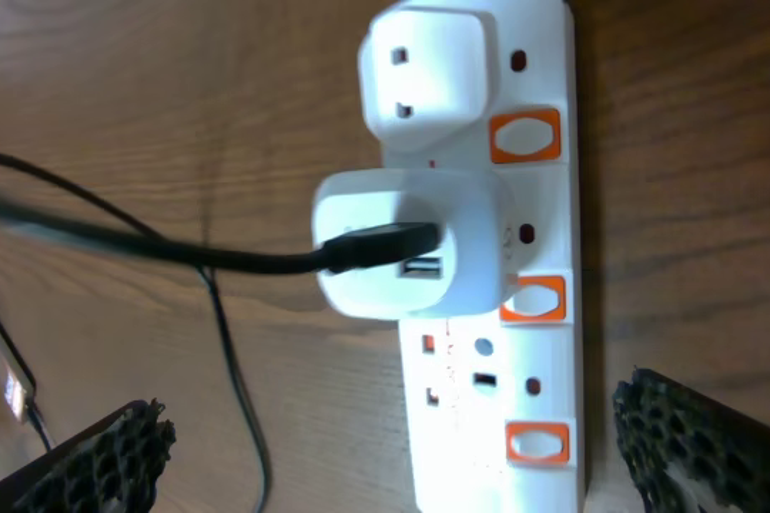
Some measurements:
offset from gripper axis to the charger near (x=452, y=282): 0.022 metres right and 0.009 metres up
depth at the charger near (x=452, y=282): 0.132 metres
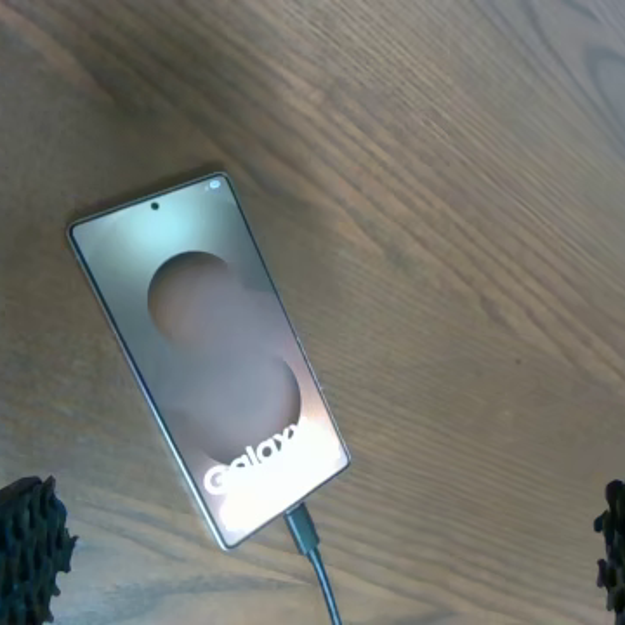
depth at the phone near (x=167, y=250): 0.252 metres
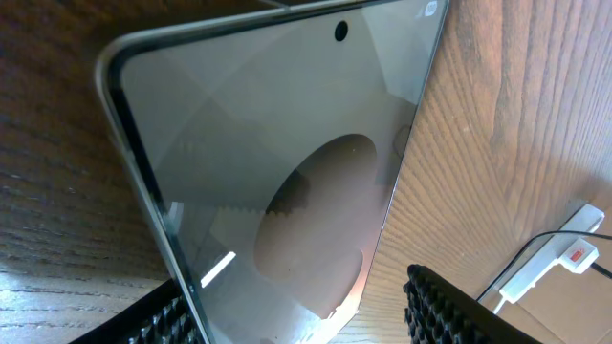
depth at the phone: 0.058 metres
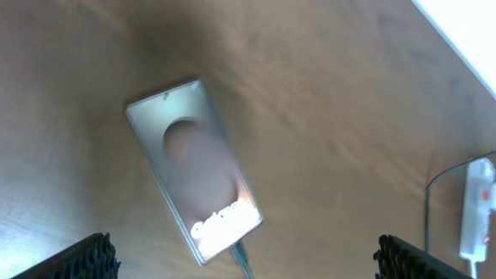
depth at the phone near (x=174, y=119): 0.252 metres
